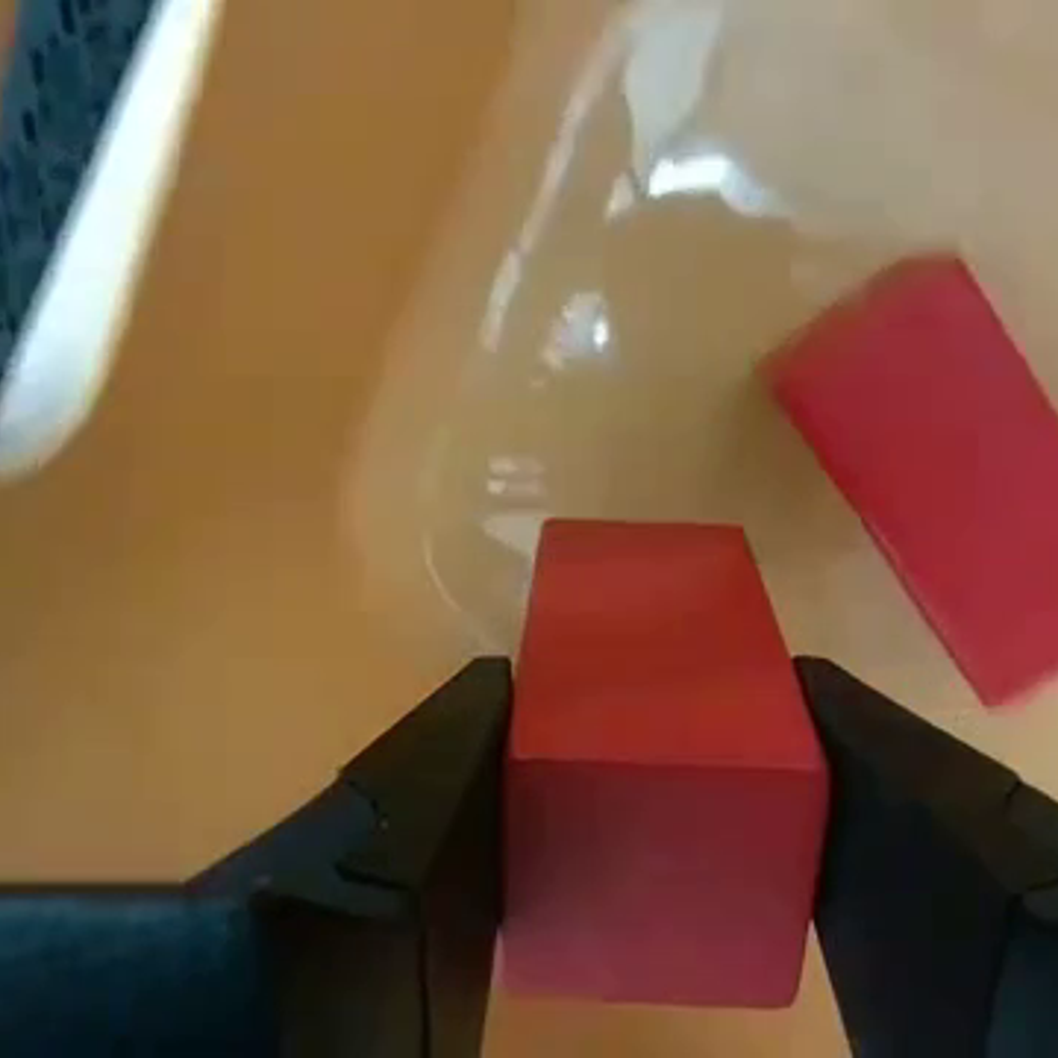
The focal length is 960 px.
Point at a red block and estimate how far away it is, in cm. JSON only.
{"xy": [662, 777], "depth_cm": 8.3}
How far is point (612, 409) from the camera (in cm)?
16.3
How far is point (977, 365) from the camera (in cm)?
12.7
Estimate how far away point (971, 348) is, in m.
0.13
